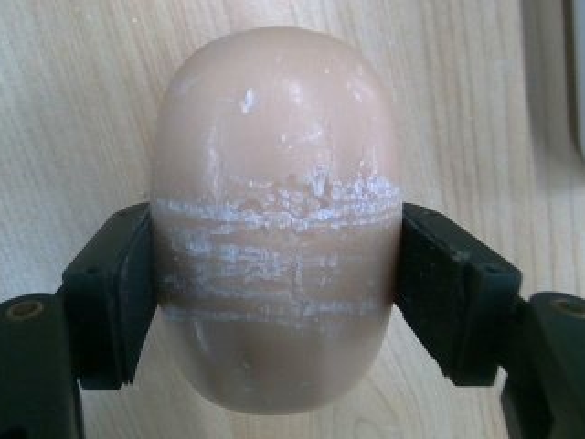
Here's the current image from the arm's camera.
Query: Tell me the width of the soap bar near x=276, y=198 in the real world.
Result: 2.0 inches
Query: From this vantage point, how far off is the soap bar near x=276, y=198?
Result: 2.8 inches
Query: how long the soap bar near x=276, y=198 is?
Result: 3.1 inches
